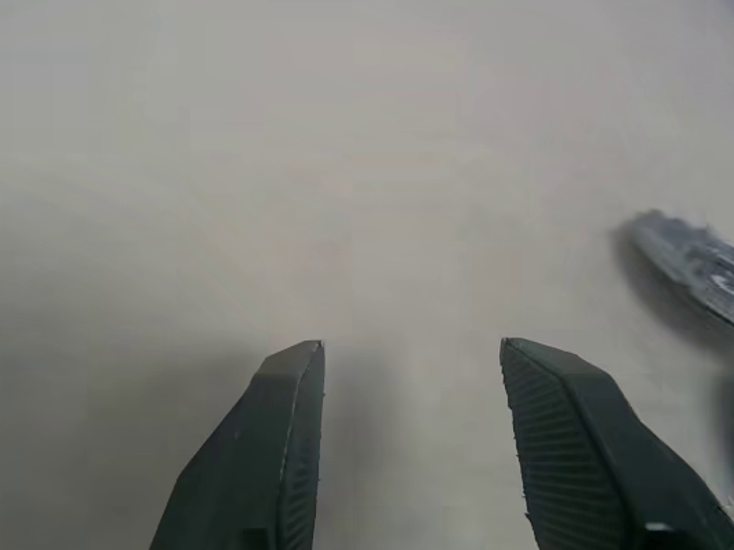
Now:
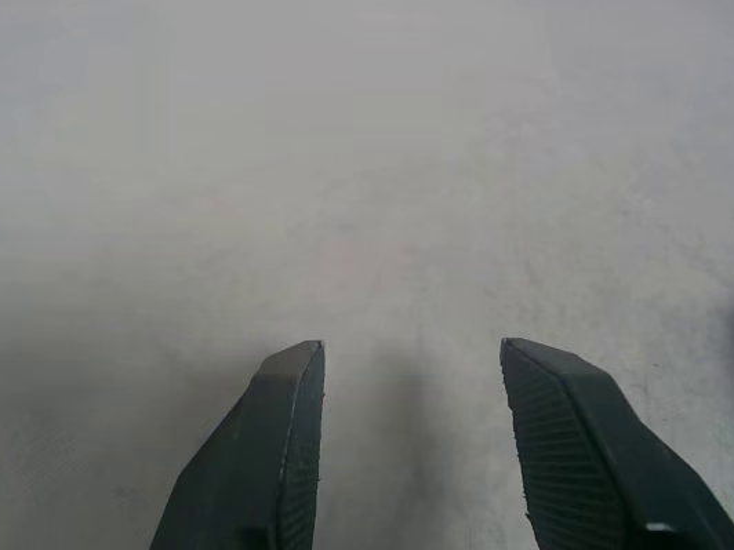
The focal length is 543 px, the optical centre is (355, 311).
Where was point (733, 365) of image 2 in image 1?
hidden
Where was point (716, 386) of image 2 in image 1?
hidden
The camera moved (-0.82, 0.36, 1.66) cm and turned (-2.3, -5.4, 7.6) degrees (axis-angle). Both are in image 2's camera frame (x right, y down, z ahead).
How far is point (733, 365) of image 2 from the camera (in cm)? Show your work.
Same point in image 1: hidden, so can't triangulate
Depth ≈ 13.3 cm
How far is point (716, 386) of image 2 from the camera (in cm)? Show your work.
Same point in image 1: hidden, so can't triangulate
Depth ≈ 12.8 cm
